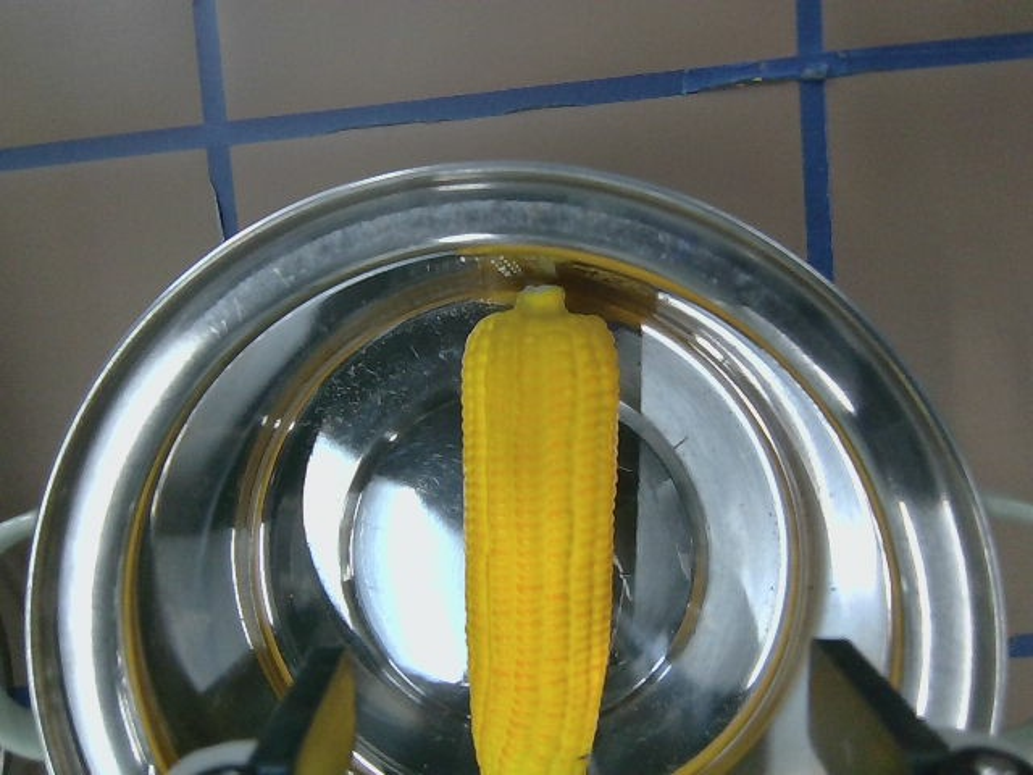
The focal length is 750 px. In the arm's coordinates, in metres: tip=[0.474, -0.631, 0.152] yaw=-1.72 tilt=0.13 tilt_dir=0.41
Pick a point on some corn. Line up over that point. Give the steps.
Corn: pixel (539, 364)
Spot straight below the gripper: (577, 579)
Error right in the image ≈ -0.009 m
Error up in the image ≈ 0.065 m
Image right, in the arm's axes = (cos(yaw), sin(yaw)) = (cos(-1.72), sin(-1.72)) = (-0.149, -0.989)
Image up, in the arm's axes = (-sin(yaw), cos(yaw)) = (0.989, -0.149)
Move = error right · image right + error up · image up = -0.009 · (-0.149, -0.989) + 0.065 · (0.989, -0.149) = (0.066, -0.001) m
New position = tip + move = (0.474, -0.631) + (0.066, -0.001) = (0.540, -0.632) m
Distance to move = √(0.066² + (-0.001)²) = 0.066 m
Already lined up (within 0.02 m)? 0.066 ≥ 0.02, so no
